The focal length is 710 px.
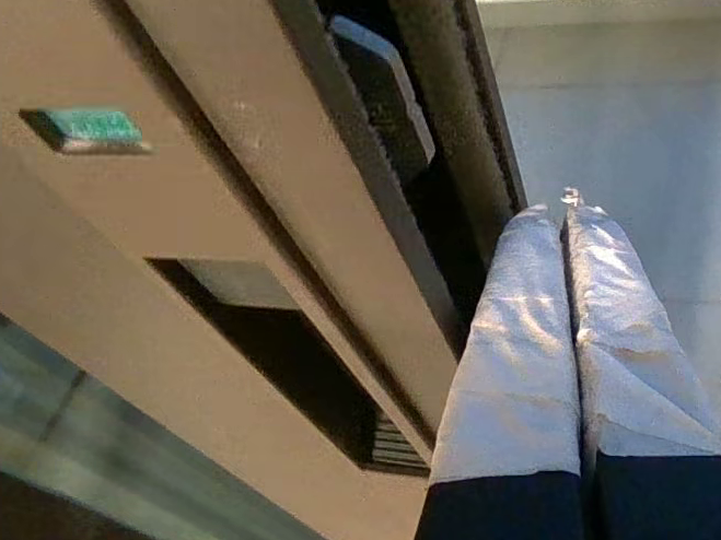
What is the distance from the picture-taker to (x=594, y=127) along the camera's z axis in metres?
1.505

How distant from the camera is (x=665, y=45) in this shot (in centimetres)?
156.5

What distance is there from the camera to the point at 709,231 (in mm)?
1271

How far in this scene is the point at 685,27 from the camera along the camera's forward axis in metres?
1.578

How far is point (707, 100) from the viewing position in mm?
1435

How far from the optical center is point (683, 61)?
4.976 feet

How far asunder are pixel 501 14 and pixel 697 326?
99.2 centimetres

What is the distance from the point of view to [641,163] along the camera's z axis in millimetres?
1410

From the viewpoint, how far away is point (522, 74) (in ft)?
5.472

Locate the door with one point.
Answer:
(121,227)

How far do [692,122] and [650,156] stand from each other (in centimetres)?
12.8

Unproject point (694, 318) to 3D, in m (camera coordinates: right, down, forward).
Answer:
(0.596, 0.088, 1.191)

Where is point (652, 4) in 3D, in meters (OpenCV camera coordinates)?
(0.703, -0.648, 1.618)
